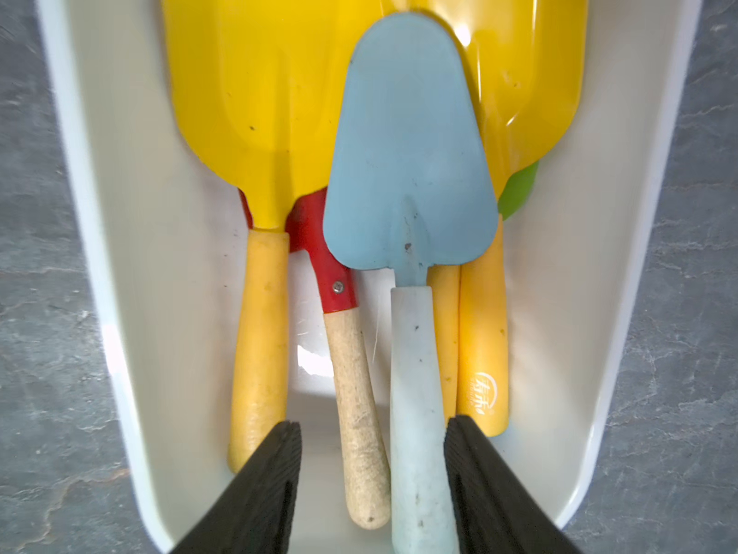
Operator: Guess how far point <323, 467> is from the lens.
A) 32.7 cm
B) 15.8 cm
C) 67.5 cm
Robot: B) 15.8 cm
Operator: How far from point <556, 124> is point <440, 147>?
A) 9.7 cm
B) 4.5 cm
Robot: B) 4.5 cm
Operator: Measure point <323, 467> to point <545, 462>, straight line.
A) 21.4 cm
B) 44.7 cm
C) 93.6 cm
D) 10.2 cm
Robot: D) 10.2 cm
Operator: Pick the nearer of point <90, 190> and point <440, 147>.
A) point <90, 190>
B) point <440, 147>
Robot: A) point <90, 190>
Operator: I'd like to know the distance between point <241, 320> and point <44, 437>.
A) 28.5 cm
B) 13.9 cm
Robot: B) 13.9 cm
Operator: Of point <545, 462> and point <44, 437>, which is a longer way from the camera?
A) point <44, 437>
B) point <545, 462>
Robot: A) point <44, 437>
